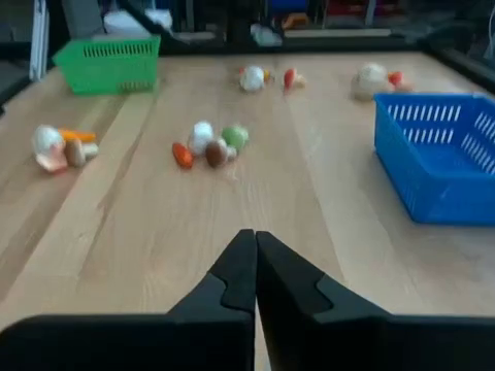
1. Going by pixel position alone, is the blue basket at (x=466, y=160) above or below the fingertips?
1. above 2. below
1.
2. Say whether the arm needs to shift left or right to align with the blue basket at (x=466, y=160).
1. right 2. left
1.
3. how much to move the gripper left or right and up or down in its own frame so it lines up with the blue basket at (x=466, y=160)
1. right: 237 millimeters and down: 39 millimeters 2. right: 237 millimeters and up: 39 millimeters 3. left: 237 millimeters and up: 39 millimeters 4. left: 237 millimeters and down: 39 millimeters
1.
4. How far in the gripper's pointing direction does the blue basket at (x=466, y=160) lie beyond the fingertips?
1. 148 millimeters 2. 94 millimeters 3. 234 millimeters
3.
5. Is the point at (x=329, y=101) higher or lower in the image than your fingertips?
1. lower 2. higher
2.
